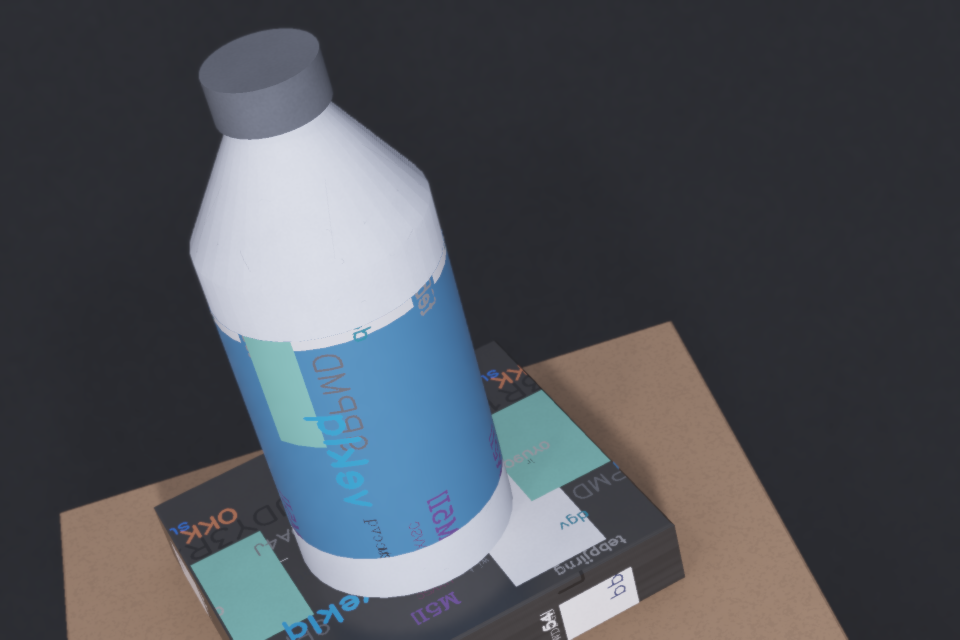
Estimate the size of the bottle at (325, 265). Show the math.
Real span ~ 15.9 cm
Opposite edges: (242, 37), (442, 583)
Span in the image = sqrt((442 - 242)**2 + (583 - 37)**2) = 581 px
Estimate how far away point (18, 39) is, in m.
1.305
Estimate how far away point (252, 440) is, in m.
0.889
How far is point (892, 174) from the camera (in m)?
0.952
